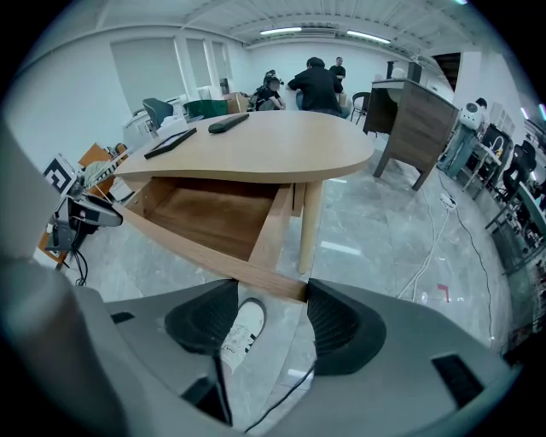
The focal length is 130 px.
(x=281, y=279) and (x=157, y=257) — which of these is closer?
(x=281, y=279)

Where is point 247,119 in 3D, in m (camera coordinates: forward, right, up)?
(0.353, -0.075, 0.316)

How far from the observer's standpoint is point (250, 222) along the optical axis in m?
0.17

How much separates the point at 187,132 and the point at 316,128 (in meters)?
0.36

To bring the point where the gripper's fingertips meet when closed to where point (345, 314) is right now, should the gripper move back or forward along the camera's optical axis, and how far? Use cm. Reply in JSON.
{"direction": "back", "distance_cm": 5.9}

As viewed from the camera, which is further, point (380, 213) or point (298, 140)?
point (380, 213)

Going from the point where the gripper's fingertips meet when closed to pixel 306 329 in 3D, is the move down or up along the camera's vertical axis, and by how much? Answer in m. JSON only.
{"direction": "down", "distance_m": 0.335}

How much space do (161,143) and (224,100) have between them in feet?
11.78

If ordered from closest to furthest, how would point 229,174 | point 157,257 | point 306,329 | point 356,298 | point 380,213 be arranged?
point 356,298 → point 229,174 → point 306,329 → point 157,257 → point 380,213

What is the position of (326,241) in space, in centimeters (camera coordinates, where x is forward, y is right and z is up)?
(54.9, 25.1, -11.3)

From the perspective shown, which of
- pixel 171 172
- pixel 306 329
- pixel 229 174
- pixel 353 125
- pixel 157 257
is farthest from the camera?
pixel 157 257

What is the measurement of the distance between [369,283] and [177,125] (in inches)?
38.28

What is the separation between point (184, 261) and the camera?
52.9 centimetres

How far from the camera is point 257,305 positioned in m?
0.40

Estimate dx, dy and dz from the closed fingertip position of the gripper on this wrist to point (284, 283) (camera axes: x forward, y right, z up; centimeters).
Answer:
(-2.2, 1.7, 0.5)

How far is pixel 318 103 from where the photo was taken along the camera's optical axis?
1.09 meters

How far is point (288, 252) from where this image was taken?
532mm

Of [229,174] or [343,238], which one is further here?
[343,238]

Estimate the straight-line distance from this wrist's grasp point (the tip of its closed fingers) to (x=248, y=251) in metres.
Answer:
0.05

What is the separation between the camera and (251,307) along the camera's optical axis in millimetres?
403

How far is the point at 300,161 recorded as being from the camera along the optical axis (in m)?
0.15

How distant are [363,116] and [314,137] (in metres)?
2.56

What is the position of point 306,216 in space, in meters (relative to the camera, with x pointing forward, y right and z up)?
(0.270, 0.077, 0.000)

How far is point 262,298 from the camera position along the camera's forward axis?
0.43m

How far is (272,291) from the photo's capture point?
82 millimetres

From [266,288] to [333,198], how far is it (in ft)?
2.47

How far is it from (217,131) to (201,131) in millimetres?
110
